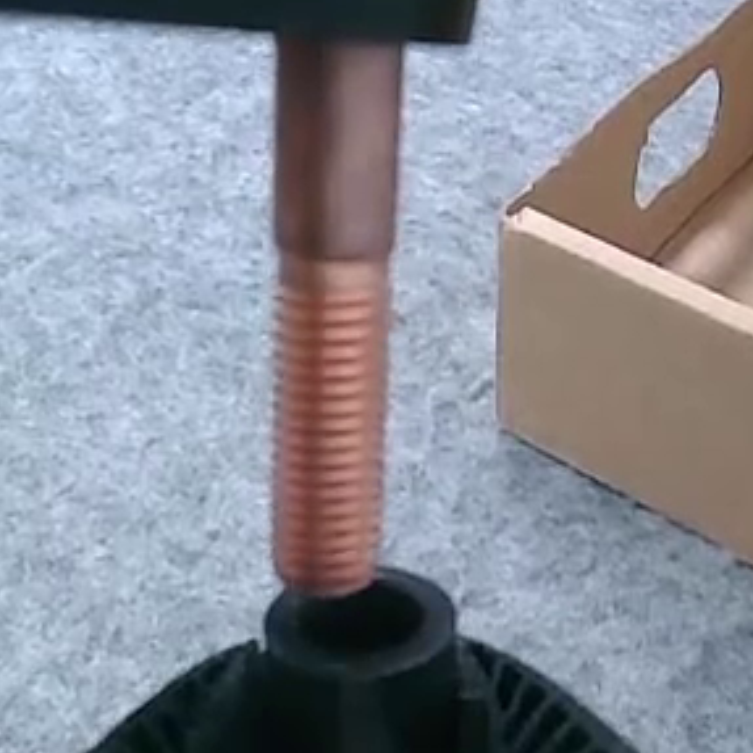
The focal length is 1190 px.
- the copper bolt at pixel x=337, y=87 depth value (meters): 0.087
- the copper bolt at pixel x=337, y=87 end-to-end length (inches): 1.8
